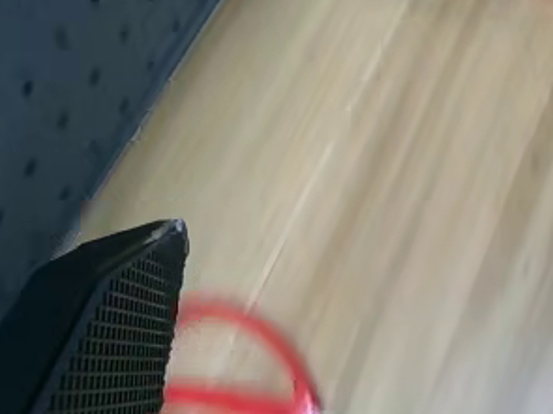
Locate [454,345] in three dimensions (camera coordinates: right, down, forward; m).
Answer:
(0.061, 0.047, 0.250)

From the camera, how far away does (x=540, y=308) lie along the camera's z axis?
243 mm

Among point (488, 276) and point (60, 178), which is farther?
point (60, 178)

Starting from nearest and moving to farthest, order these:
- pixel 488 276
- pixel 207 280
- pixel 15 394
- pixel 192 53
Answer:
pixel 15 394 < pixel 488 276 < pixel 207 280 < pixel 192 53

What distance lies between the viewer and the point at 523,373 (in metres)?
0.236

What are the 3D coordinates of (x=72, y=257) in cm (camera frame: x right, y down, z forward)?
(-2.3, 0.6, 8.8)

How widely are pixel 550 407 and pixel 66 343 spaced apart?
196 mm

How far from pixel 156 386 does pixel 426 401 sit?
0.558 feet

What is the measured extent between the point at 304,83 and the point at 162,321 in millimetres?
241

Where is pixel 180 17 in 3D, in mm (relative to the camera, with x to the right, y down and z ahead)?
(-45, -92, 363)

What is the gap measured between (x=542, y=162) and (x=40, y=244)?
0.216 m

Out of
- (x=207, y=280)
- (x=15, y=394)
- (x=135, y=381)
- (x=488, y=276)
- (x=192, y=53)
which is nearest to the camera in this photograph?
(x=15, y=394)

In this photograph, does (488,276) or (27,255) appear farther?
(27,255)

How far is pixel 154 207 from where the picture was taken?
0.328 m

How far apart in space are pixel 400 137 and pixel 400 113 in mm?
12

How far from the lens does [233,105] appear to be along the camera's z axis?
337 millimetres

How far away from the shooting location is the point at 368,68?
31.6 centimetres

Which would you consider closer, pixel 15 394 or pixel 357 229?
pixel 15 394

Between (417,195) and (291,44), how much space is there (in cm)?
10.4

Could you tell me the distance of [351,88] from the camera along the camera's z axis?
31.5 centimetres

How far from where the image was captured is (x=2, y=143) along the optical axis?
30.7 cm

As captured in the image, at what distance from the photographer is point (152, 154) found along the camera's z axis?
0.343 m

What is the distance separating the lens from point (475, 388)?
241 millimetres
